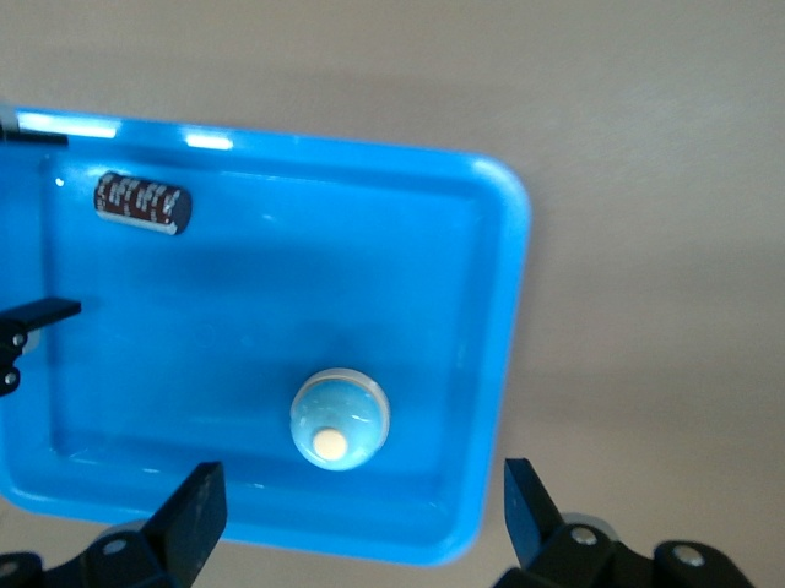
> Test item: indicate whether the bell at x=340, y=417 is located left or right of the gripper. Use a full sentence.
In this image, the bell at x=340, y=417 sits on the gripper's left.
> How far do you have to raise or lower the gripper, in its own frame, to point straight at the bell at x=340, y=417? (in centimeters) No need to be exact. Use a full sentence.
The up/down move of the end effector in its own frame that lines it up with the bell at x=340, y=417 is 3 cm down.
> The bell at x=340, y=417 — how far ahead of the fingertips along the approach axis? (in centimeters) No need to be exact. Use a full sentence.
To be level with the bell at x=340, y=417, the gripper must still advance 12 cm.
